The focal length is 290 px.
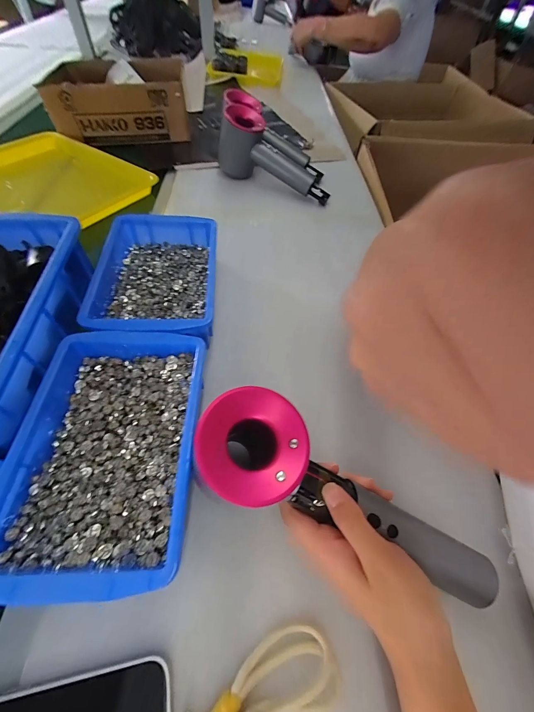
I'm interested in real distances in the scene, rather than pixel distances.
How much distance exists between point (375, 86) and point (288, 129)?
2.837 feet

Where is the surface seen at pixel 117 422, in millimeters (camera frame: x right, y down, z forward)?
(-140, 62, 270)

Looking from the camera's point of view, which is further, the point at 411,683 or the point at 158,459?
the point at 158,459

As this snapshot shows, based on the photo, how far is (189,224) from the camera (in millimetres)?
405

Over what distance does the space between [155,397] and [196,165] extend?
1.761 feet

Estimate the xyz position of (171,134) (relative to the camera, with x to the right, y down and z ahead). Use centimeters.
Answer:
(-21.4, -49.5, 64.5)

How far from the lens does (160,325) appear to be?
0.973 ft

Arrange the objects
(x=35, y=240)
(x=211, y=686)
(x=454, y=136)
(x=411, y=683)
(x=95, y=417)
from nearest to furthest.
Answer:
(x=411, y=683)
(x=211, y=686)
(x=95, y=417)
(x=35, y=240)
(x=454, y=136)

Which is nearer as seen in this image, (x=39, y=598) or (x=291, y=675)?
(x=39, y=598)

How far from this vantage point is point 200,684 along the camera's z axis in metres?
0.196

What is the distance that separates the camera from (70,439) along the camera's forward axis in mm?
255

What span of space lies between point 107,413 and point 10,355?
0.303 feet

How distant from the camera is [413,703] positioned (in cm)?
16.6

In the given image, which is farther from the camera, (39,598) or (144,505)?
(144,505)

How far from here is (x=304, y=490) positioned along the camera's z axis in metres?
0.213

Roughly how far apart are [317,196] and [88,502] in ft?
1.953

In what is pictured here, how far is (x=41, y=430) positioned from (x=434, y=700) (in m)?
0.332

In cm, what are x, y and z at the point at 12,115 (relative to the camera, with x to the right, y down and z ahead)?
(-56.5, -53.5, 64.1)

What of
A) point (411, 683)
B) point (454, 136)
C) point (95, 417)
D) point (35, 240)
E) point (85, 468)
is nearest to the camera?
point (411, 683)

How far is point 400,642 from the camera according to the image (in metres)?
0.175

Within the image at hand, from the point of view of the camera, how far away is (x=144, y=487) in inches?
9.32

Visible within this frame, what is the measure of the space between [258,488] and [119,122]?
78.8 centimetres

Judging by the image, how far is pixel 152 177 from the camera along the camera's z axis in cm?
54.7
